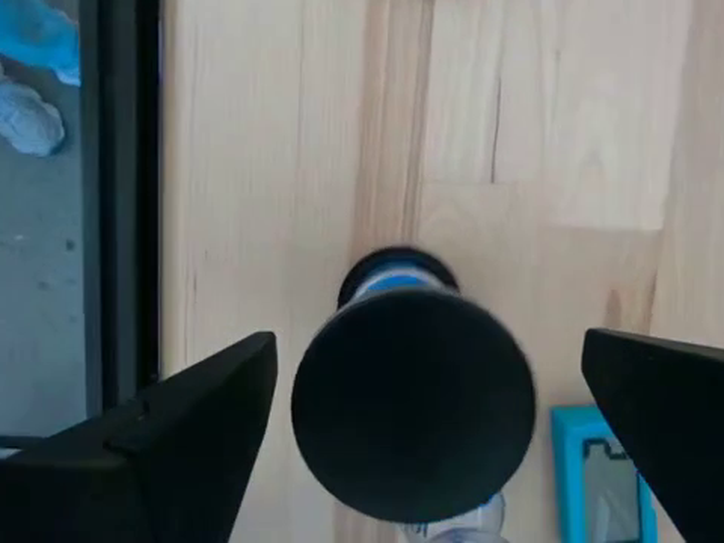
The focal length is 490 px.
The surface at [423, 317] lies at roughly 3.4 inches from the camera.
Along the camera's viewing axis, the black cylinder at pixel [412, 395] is 3.5 inches out.
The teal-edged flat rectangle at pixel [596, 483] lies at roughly 7.1 inches from the camera.
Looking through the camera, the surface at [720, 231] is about 7.0 inches away.
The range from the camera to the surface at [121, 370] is 7.5 inches.
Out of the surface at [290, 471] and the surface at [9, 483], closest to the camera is the surface at [9, 483].
